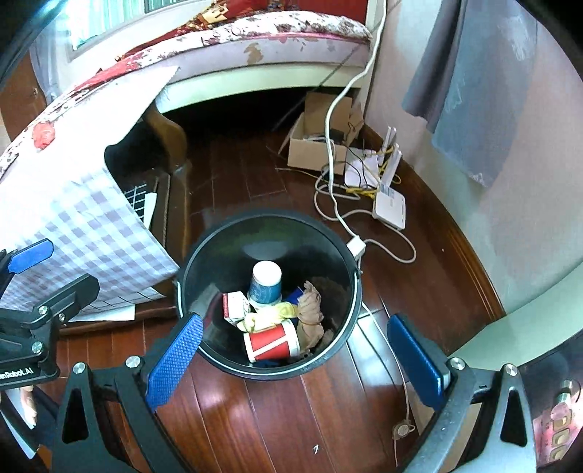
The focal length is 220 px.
Q: camera frame is x right, y down, z forward. where is the red-and-white cup, in centimeters?
A: (-2.4, 14.1, 32.7)
